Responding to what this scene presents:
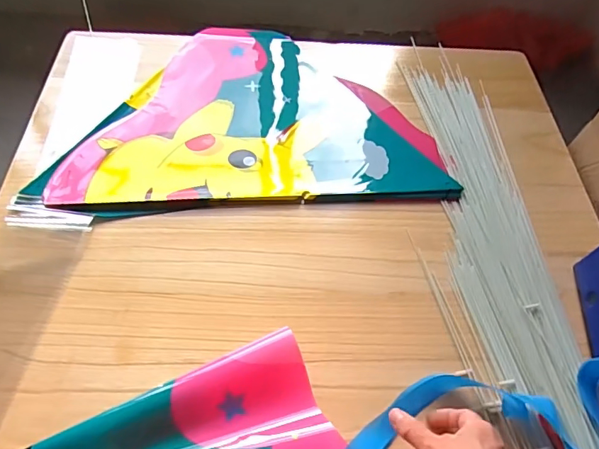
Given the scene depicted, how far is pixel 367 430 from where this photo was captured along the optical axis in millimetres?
440

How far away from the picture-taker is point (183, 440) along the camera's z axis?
45.0 cm

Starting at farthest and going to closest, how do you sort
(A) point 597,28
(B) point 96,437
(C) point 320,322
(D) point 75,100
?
(A) point 597,28 > (D) point 75,100 > (C) point 320,322 > (B) point 96,437

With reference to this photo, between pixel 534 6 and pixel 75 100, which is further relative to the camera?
pixel 534 6

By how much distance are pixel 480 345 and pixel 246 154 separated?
14.61 inches

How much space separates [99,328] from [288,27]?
151.6 centimetres

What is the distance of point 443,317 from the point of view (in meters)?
0.529

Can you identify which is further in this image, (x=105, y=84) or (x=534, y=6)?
(x=534, y=6)

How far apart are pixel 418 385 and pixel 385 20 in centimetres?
152.4

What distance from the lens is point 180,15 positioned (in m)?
1.648

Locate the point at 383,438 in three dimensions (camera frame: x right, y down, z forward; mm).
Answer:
(79, 200, 440)

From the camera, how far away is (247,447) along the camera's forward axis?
427 millimetres

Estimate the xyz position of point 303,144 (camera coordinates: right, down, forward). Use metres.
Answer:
(0.006, -0.110, 0.647)

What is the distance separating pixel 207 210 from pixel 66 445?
0.293 meters

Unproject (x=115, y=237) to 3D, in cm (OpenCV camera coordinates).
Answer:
(-22.2, 1.6, 56.2)

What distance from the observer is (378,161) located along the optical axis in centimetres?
64.0

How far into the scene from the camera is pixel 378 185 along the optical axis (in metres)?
0.625

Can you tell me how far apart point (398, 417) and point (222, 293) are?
228mm

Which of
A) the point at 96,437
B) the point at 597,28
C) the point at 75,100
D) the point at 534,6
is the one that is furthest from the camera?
the point at 597,28

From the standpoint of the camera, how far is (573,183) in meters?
0.667

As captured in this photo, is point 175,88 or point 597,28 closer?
point 175,88

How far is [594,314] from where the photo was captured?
0.522 meters

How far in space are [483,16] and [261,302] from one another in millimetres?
1470
